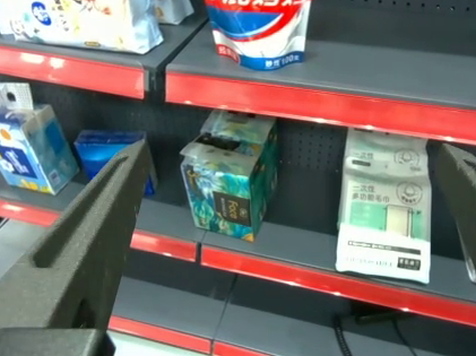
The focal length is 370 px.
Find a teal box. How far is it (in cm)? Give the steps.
Location: (20, 132)
Endpoints: (7, 108), (50, 193)
Size in the image = sqrt((50 - 7)^2 + (193 - 108)^2) = 95 px
True size: about 20.0 cm
Distance from the camera = focal length * true size / size in the image = 370 * 20.0 / 95 = 77.9 cm
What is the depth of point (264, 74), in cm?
48.6
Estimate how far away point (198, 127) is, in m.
0.852
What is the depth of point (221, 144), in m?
0.688
